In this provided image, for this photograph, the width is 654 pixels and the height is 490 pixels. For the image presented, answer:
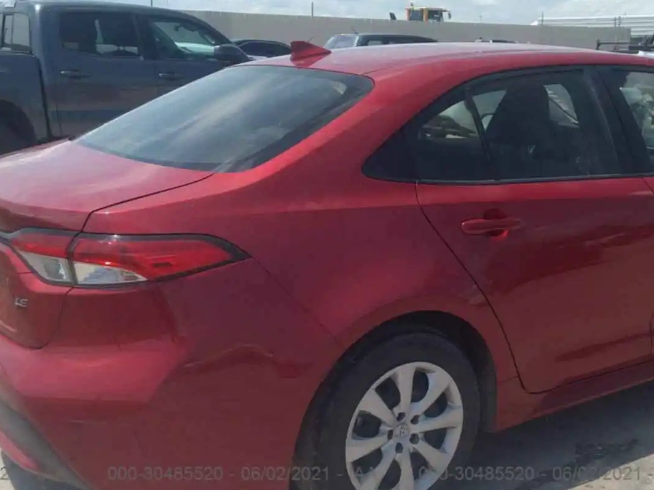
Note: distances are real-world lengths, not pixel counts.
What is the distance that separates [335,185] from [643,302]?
152 centimetres

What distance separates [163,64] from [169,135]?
6300 millimetres

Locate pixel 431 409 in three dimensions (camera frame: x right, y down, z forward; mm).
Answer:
(370, 583, 3265)

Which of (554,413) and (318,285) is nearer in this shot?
(318,285)

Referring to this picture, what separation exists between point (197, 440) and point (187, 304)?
16.8 inches

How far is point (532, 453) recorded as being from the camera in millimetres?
3819

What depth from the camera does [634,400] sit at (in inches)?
169

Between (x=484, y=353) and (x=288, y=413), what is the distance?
814 millimetres

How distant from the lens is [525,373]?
11.3ft

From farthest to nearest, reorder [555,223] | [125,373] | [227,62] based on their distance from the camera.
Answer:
1. [227,62]
2. [555,223]
3. [125,373]

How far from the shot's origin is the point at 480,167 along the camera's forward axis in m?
3.35

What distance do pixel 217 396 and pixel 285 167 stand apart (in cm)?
74

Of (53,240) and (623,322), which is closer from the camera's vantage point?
(53,240)

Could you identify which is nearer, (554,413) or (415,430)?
(415,430)

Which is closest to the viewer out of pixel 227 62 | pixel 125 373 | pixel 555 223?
pixel 125 373

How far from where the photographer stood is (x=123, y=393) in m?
2.75

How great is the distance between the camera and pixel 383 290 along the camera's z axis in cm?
298

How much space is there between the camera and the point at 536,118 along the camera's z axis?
142 inches

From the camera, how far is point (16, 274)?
2947 millimetres

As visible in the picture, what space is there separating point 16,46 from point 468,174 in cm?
730

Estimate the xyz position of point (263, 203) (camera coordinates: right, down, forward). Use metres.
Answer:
(-0.19, -0.13, 2.89)

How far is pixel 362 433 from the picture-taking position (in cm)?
311

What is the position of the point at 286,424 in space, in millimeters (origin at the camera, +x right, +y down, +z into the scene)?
(-124, 564, 2939)
